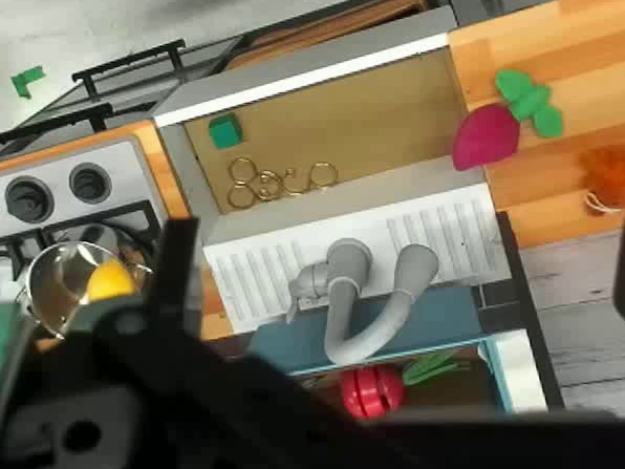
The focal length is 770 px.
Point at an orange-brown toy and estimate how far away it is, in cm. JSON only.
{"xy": [615, 163], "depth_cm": 73.0}
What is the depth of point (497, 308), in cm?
72.5
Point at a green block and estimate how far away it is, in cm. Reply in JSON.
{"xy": [222, 128], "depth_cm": 92.6}
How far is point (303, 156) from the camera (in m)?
0.94
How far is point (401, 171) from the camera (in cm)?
90.4
